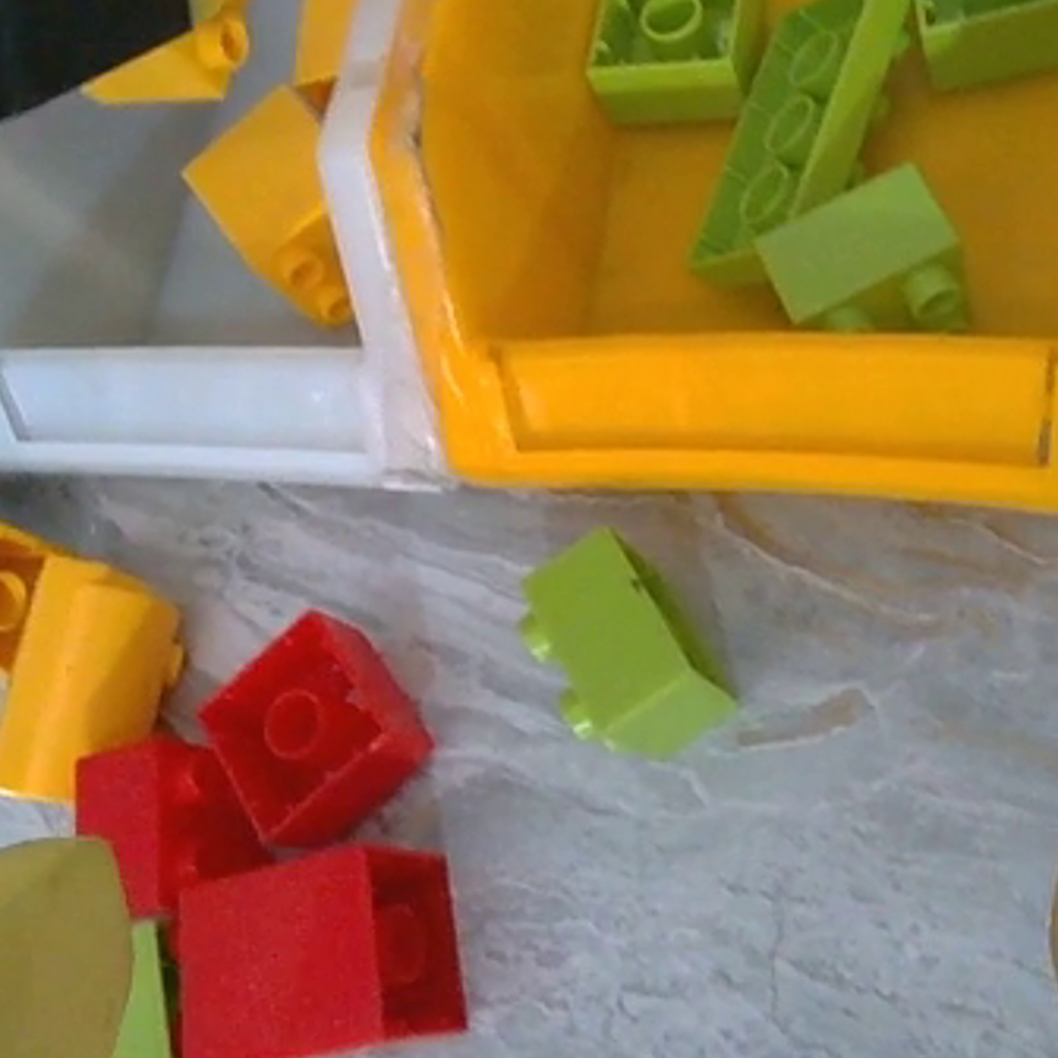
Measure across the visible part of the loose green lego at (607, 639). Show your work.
True size: about 4.1 cm
Opposite edges: (554, 556), (678, 749)
Size in pixels = sqrt((678 - 554)^2 + (749 - 556)^2) = 229 px
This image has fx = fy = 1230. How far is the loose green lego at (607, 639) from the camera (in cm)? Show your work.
Distance = focal length * true size / size in pixels = 1230 * 4.1 / 229 = 22.0 cm
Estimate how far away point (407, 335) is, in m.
0.216
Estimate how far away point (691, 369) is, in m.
0.205
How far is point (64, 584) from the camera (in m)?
0.248
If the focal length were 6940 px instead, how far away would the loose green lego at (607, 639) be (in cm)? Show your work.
Distance = focal length * true size / size in pixels = 6940 * 4.1 / 229 = 124.3 cm
